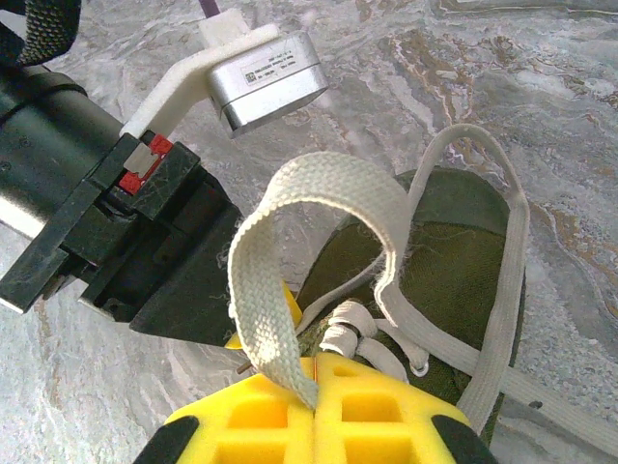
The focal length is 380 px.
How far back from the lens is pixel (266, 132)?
The camera is 29.8 centimeters from pixel (266, 132).
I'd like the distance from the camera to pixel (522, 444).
Around 16.2 centimeters.
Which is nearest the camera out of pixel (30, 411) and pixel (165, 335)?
Pixel (165, 335), I think.
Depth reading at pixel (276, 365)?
It's about 6.9 centimeters away.
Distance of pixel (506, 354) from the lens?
Maybe 14.0 centimeters.
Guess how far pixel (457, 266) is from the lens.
It's about 16.0 centimeters away.
